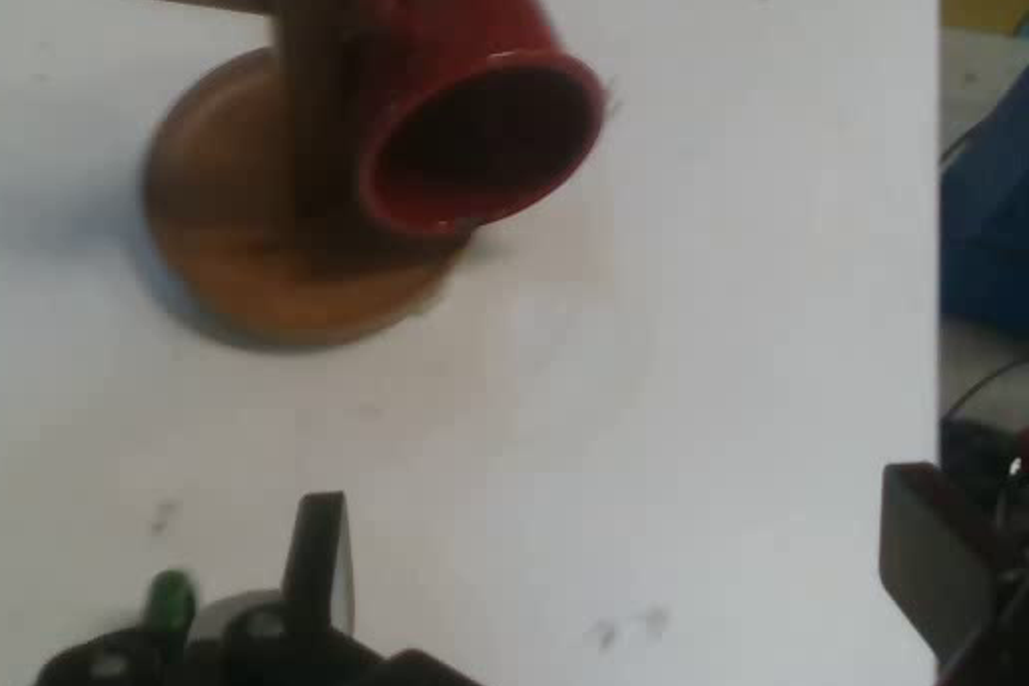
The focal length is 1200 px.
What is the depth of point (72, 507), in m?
0.481
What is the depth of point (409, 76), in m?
0.422
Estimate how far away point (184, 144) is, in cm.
52.6
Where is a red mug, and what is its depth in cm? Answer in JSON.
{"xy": [477, 114], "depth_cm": 51.0}
